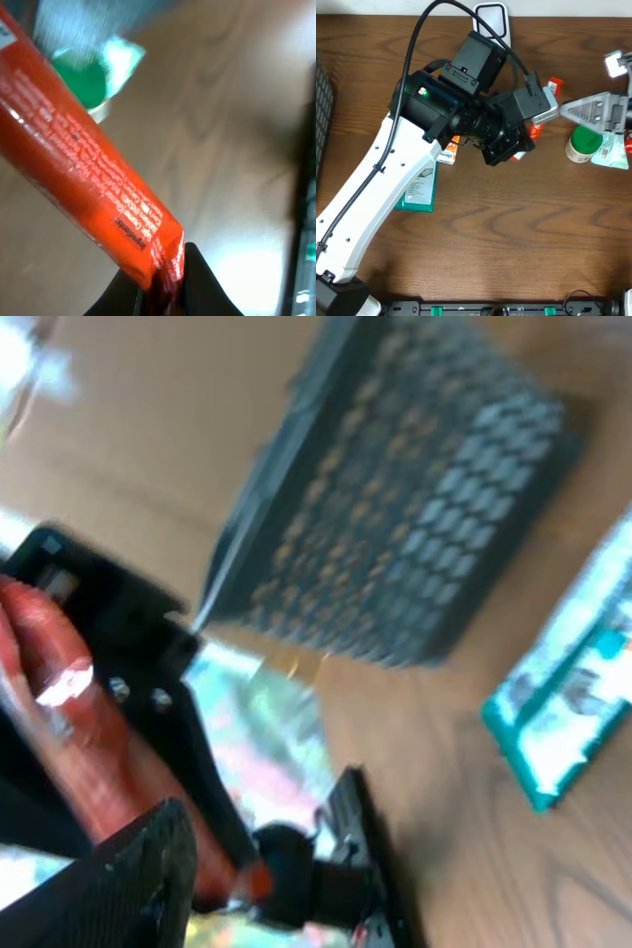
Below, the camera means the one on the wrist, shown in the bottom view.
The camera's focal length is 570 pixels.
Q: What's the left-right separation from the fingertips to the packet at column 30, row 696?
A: 9.5 centimetres to the left
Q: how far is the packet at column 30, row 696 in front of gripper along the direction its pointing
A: About 5.1 centimetres
